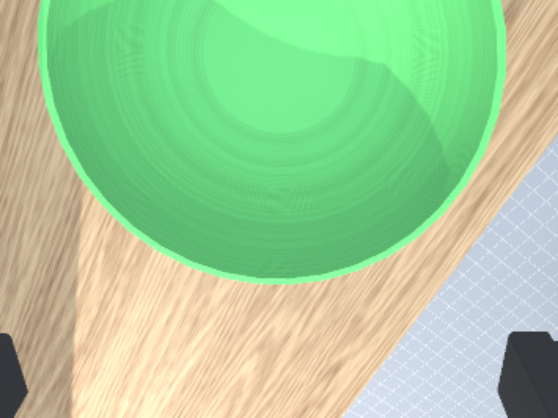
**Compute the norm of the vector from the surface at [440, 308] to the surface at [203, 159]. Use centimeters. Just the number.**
15.0

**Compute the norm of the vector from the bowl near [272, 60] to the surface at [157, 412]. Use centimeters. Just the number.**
22.4

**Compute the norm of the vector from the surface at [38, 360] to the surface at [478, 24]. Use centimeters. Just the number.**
29.3

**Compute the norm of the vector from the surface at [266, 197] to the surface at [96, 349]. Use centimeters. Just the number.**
14.7

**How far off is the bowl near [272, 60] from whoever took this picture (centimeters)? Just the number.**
25.8

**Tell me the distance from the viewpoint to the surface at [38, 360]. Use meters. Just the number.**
0.344

